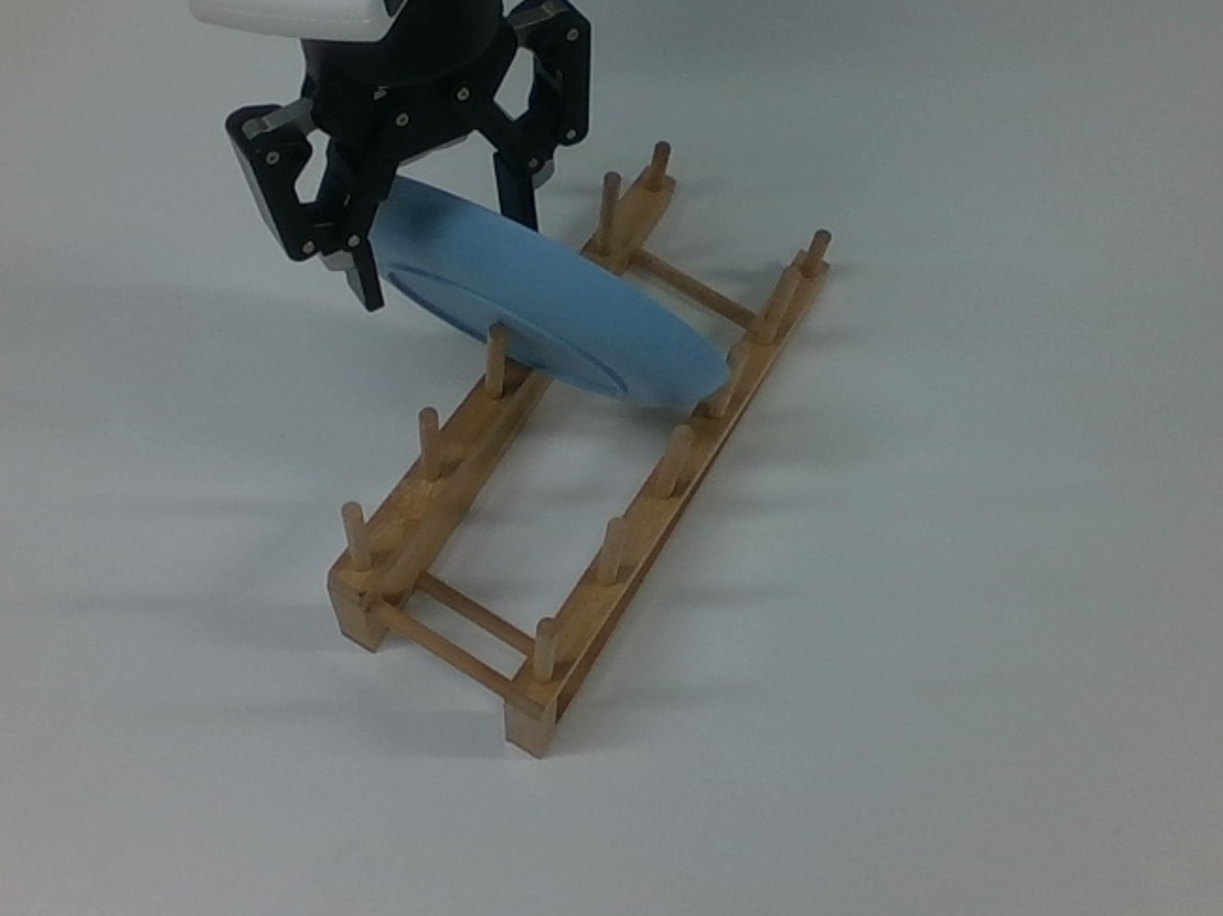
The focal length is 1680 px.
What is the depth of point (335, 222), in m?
0.642
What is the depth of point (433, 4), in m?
0.562
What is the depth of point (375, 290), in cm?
66.9
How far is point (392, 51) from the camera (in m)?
0.570
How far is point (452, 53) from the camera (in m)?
0.579
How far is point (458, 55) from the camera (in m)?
0.581
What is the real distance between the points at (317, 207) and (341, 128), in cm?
4.7
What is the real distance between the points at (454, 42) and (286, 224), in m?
0.100
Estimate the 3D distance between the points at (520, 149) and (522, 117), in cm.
2.0
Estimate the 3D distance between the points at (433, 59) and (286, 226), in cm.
9.3
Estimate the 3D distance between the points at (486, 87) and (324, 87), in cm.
6.6
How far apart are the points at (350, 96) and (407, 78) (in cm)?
3.2
